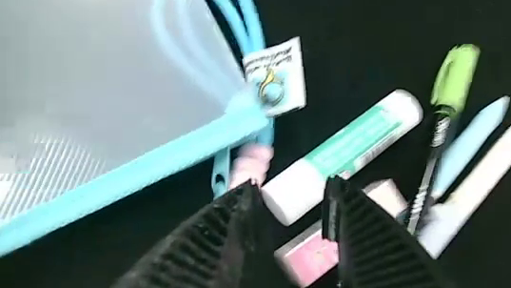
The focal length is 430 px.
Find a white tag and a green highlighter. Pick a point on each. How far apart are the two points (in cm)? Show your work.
White tag: at (273, 69), depth ≈ 18.6 cm
Green highlighter: at (453, 80), depth ≈ 22.2 cm
Offset in the image plane ≈ 9.0 cm
Depth offset = 22.2 - 18.6 = 3.6 cm
Total distance = sqrt(offset in the image plane^2 + depth offset^2) = sqrt(9.0^2 + 3.6^2) = 9.7 cm
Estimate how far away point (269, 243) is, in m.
0.189
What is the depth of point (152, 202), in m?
0.179
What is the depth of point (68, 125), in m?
0.176
